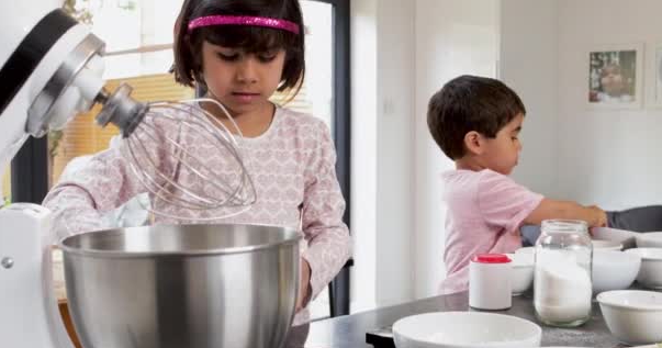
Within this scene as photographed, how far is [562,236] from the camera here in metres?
1.09

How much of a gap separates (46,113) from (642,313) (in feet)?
2.23

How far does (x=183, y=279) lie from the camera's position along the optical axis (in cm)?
54

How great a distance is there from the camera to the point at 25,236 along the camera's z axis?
61 centimetres

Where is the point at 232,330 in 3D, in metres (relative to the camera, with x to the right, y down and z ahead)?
(-0.07, 0.11, 0.56)

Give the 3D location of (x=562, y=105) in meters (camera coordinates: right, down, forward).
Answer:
(1.16, -0.34, 4.08)

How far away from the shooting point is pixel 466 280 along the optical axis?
152 centimetres

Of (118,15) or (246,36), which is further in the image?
(118,15)

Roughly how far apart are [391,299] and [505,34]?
4.45ft

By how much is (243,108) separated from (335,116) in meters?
2.66

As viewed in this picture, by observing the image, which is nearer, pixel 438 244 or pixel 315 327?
pixel 315 327

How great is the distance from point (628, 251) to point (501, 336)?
545 millimetres

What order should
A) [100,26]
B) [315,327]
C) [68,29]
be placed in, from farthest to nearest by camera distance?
[100,26] > [315,327] > [68,29]

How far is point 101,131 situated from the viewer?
9.23ft

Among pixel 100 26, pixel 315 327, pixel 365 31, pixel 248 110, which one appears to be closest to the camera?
pixel 315 327

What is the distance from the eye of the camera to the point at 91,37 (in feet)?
1.86

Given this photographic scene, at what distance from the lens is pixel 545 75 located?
3987 mm

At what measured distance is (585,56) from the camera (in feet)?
13.0

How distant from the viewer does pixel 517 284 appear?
4.07ft

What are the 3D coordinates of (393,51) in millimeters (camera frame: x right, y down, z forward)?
(297, -583, 3846)

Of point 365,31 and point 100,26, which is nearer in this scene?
point 100,26

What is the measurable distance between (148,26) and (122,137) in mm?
2481

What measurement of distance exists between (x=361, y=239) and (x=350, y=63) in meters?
0.85
